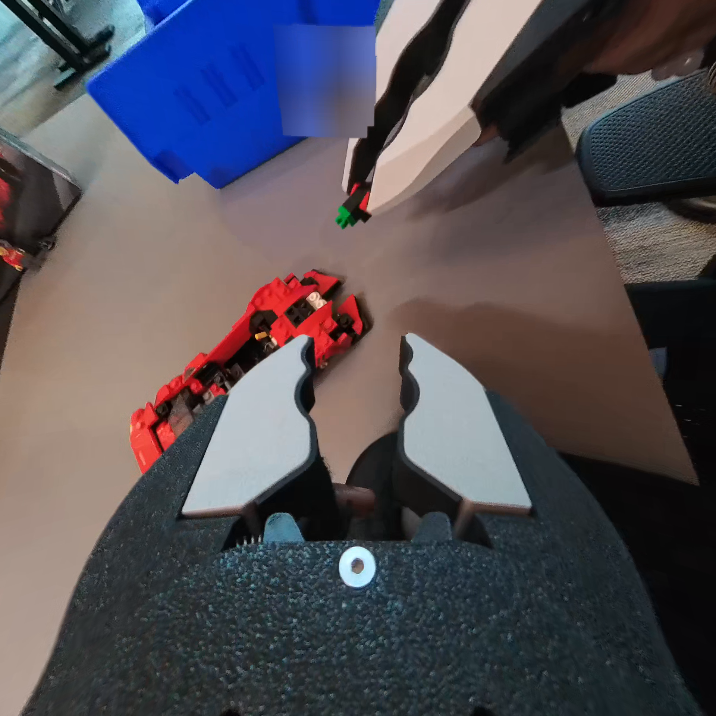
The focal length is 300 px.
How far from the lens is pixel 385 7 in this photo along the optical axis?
0.130 metres

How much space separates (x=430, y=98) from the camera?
11.7 centimetres

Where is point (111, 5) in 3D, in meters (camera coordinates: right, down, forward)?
(-1.817, -2.600, 2.212)

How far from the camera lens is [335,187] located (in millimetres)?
230

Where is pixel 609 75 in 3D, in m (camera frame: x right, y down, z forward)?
(0.131, -0.147, 0.157)

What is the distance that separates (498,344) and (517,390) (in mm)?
26

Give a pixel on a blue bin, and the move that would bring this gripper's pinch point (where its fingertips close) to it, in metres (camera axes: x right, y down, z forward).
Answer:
(217, 97), offset (-0.095, -0.168, 0.059)

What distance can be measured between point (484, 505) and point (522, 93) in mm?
142

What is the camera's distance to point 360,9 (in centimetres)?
18.1

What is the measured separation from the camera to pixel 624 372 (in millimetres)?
142

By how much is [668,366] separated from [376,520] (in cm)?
30.9

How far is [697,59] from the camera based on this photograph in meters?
0.136

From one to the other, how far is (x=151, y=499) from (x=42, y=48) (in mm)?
4377

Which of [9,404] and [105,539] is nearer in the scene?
[105,539]

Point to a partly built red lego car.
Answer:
(271, 348)

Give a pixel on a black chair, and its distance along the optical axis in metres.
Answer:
[650, 143], 0.192 metres

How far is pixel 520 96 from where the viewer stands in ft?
0.368

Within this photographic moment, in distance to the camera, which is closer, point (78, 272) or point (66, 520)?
point (66, 520)

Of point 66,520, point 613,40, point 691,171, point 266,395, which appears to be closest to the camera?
point 266,395

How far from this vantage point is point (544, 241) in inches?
6.62
